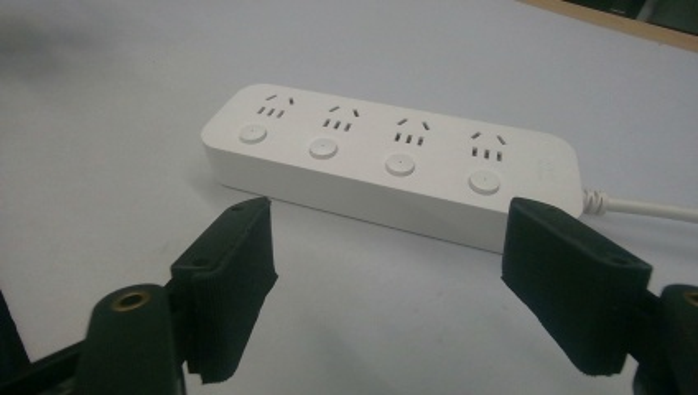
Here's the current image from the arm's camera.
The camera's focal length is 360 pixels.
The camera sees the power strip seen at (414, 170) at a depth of 18.1 centimetres.
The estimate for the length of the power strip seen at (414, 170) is 19.5 centimetres.
